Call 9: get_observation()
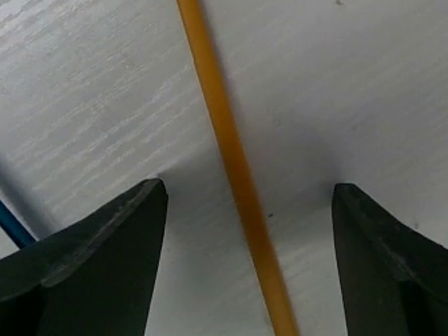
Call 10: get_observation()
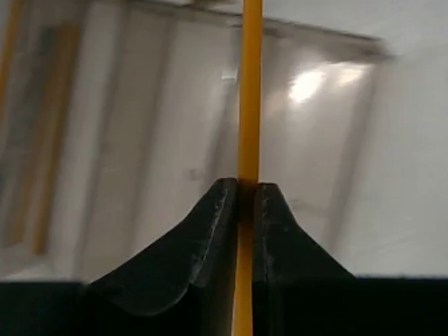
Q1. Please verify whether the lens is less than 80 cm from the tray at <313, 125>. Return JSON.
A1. {"result": true}

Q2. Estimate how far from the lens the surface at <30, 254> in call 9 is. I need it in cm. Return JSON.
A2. {"result_cm": 9.4}

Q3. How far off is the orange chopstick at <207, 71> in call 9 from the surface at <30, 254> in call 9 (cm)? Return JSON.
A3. {"result_cm": 6.5}

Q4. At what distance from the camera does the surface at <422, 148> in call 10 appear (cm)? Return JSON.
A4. {"result_cm": 31.2}

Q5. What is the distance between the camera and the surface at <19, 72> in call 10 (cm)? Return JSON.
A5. {"result_cm": 42.9}

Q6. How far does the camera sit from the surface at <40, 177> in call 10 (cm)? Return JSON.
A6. {"result_cm": 42.8}

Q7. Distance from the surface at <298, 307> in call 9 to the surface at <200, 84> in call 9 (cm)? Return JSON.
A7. {"result_cm": 7.4}

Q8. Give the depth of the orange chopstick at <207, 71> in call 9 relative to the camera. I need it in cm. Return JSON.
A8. {"result_cm": 13.7}

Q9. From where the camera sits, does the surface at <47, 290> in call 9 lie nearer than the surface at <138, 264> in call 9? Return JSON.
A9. {"result": true}

